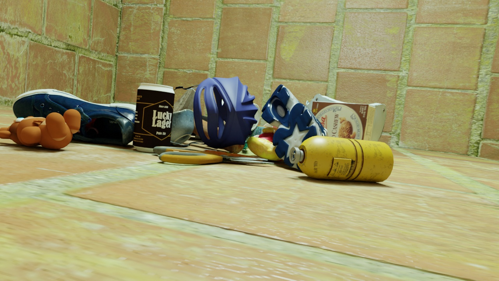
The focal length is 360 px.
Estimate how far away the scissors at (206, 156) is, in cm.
65.3
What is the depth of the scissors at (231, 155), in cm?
74.4
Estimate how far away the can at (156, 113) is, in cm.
70.0
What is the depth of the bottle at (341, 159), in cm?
58.1
